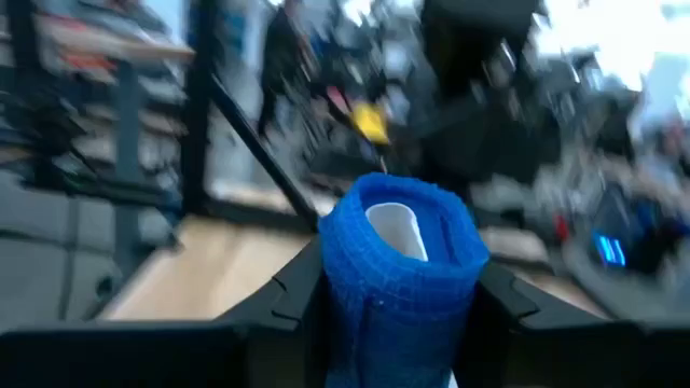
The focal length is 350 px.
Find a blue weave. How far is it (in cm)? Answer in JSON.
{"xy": [401, 298], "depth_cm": 6.9}
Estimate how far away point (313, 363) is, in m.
0.073
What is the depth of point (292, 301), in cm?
6.4
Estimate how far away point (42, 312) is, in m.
1.208
